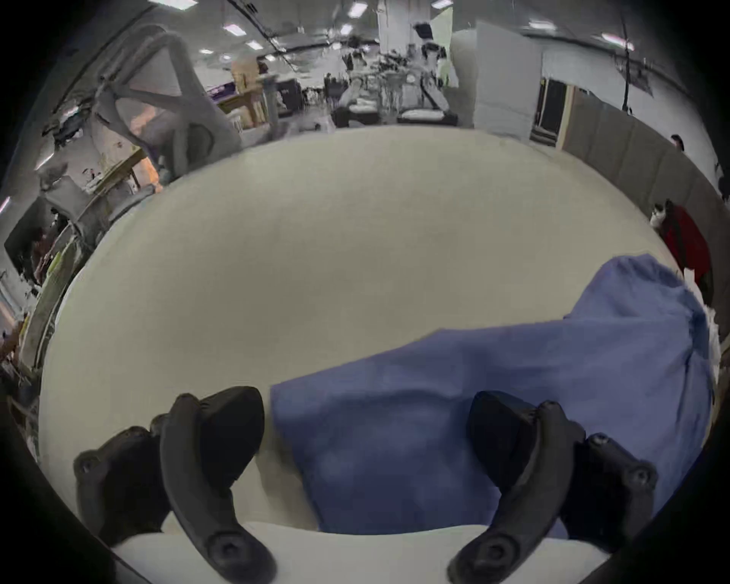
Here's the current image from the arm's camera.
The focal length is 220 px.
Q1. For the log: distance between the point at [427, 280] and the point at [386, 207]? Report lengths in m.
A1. Somewhere around 0.098m.

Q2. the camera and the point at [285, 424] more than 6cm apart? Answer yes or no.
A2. Yes

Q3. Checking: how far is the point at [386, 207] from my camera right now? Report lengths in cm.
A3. 19.9cm, roughly.

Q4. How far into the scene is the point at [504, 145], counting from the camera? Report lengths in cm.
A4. Close to 41.4cm.

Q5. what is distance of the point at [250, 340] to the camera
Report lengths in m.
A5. 0.117m from the camera.

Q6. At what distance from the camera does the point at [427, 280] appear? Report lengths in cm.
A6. Depth: 13.9cm.

